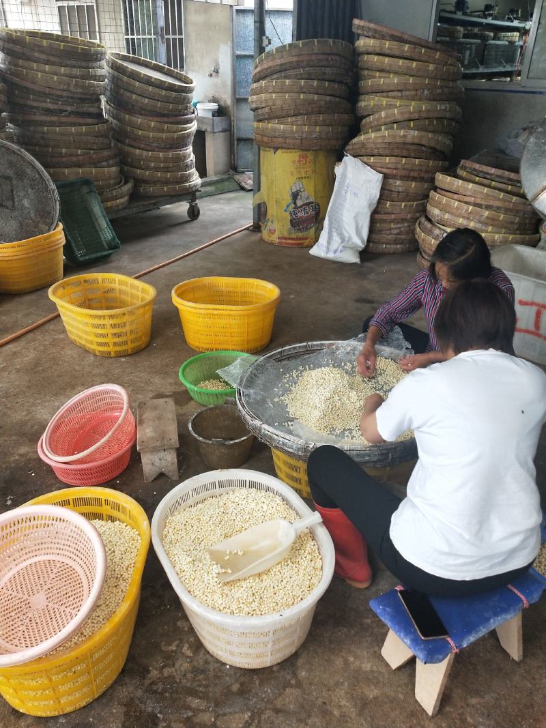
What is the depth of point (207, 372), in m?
2.557
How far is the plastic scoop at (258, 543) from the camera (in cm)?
147.4
